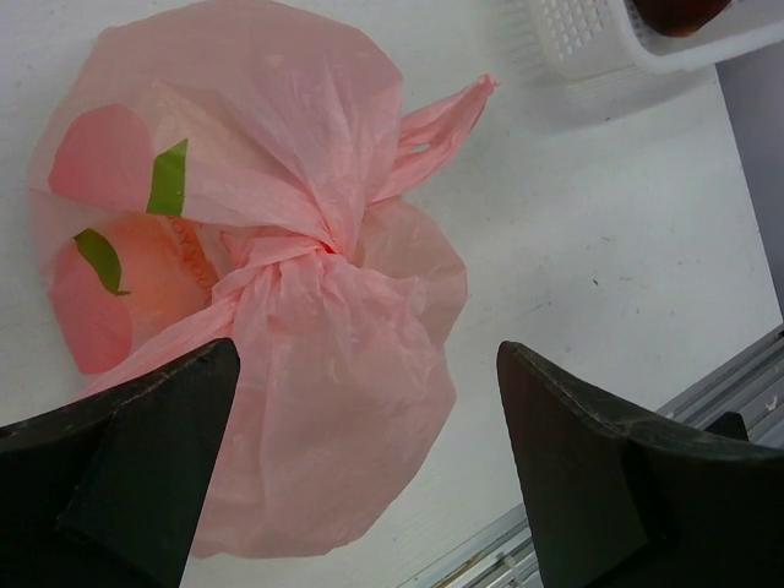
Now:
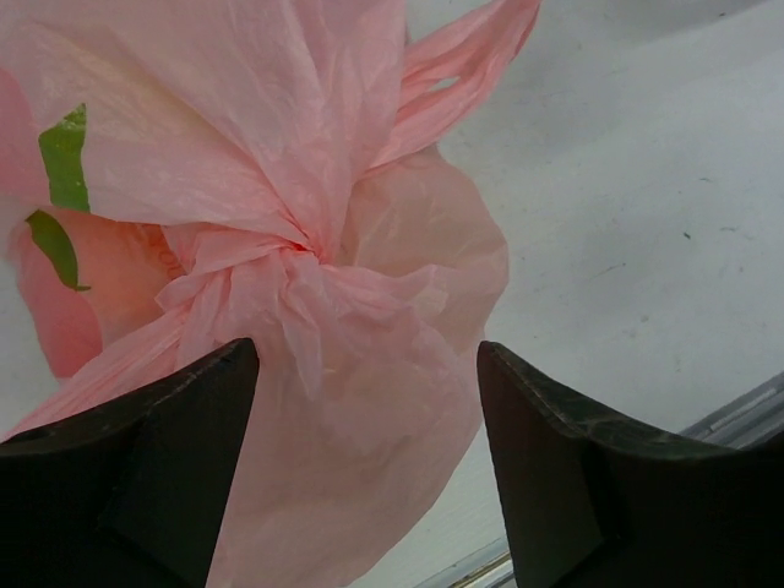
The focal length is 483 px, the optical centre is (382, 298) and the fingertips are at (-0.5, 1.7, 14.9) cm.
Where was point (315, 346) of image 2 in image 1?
[346, 319]
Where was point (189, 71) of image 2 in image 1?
[266, 122]
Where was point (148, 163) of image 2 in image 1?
[233, 181]
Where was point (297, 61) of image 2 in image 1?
[336, 121]
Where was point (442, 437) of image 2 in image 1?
[426, 409]
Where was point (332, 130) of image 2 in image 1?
[356, 169]
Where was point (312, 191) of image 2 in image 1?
[343, 210]
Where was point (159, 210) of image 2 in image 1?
[239, 213]
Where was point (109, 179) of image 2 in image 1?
[205, 190]
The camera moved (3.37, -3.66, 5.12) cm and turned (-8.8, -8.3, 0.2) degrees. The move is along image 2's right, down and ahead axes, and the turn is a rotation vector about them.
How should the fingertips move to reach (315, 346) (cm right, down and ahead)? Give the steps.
Same point in image 1: (346, 319)
Lens distortion: small
Without the rotation = (346, 319) rotated by (8.8, 8.3, -0.2) degrees = (416, 244)
Disparity in y = 244 - 346 = -102 px
Pixels from centre = 244 - 298 = -54 px
Depth = (focal length * move down - pixels from centre * move ahead) / disparity = (483 * (-3.66) - (-54) * 5.12) / (-102) = (-1767.78 - (-276.48)) / (-102) = -1491.3 / (-102) = 14.6 cm
Right of the camera = (x - centre x) * depth / focal length = (315 - 382) * 14.6 / 483 = -2.0 cm
Down from the camera = (y - centre y) * depth / focal length = (346 - 298) * 14.6 / 483 = 1.5 cm
Offset = (right, down, depth) - fingertips = (-2.0, 1.5, 14.6) - (-0.5, 1.7, 14.9) = (-1.5, -0.2, -0.3) cm
Would closing now pinch that exact spot? yes
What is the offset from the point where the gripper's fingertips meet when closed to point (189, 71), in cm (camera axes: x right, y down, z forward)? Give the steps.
Same point in image 1: (266, 122)
Lens distortion: small
Without the rotation = (266, 122) rotated by (8.8, 8.3, -0.2) degrees = (332, 38)
Disparity in x = 332 - 189 = 143 px
Pixels from centre = 332 - 382 = -50 px
Depth = (focal length * move right - pixels from centre * move ahead) / disparity = (483 * 3.37 - (-50) * 5.12) / 143 = (1627.71 - (-256)) / 143 = 1883.71 / 143 = 13.2 cm
Right of the camera ~ -5.4 cm
Down from the camera ~ -6.3 cm
Offset = (right, down, depth) - fingertips = (-5.4, -6.3, 13.2) - (-0.5, 1.7, 14.9) = (-4.9, -8.0, -1.7) cm
Would closing now pinch that exact spot? no
